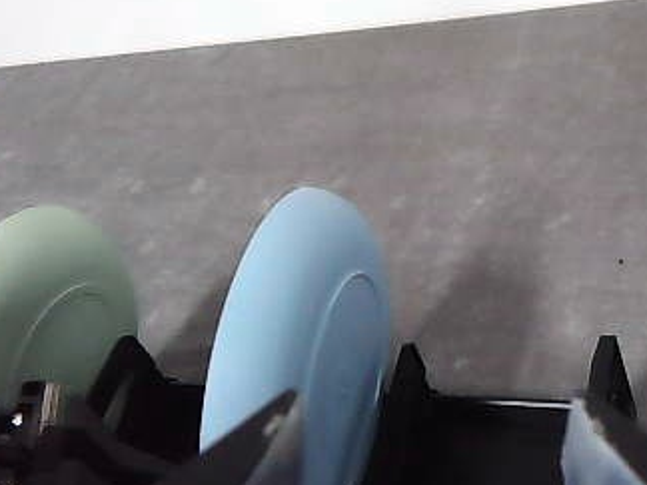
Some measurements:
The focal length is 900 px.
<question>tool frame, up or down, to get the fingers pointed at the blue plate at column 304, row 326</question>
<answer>Down.</answer>
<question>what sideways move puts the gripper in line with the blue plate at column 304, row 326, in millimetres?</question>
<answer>Left: 52 millimetres.</answer>
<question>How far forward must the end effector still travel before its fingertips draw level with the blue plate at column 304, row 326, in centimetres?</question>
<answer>20.5 centimetres.</answer>
